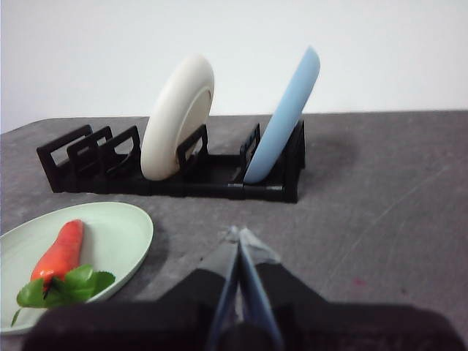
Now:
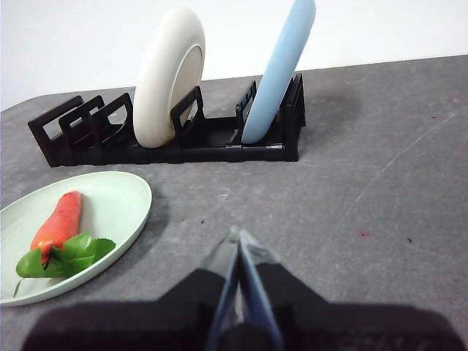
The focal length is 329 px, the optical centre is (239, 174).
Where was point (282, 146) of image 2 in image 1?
[282, 187]
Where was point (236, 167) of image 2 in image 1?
[236, 205]
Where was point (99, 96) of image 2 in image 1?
[108, 128]
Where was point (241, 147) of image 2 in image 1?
[242, 186]
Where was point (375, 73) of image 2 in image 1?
[373, 121]
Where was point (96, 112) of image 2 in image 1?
[104, 144]
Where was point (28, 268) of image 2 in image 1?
[28, 298]
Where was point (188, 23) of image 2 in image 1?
[201, 68]
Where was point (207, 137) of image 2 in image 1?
[209, 173]
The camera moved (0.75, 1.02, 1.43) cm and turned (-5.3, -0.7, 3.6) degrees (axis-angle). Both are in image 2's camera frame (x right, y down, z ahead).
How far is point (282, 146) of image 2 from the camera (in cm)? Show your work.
Match in image 1: (282, 187)
Lens distortion: small
Corrected for the turn = (282, 187) rotated by (5.3, 0.7, -3.6) degrees = (286, 154)
Disparity in y = 154 - 146 = 8 px, too small to triangulate
Depth by eye ≈ 42.7 cm
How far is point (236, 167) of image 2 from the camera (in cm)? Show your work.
Match in image 1: (236, 205)
Lens distortion: small
Corrected for the turn = (236, 205) rotated by (5.3, 0.7, -3.6) degrees = (241, 174)
Disparity in y = 174 - 167 = 7 px, too small to triangulate
Depth by eye ≈ 44.2 cm
